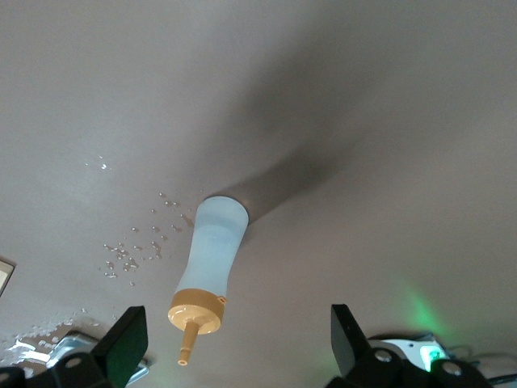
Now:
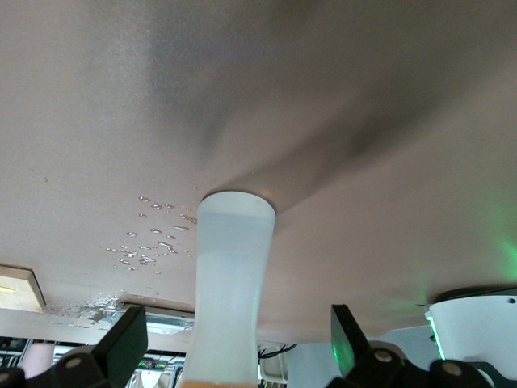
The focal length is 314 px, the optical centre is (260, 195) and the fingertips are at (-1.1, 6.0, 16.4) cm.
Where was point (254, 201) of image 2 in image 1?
[237, 208]
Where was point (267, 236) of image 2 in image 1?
[238, 241]
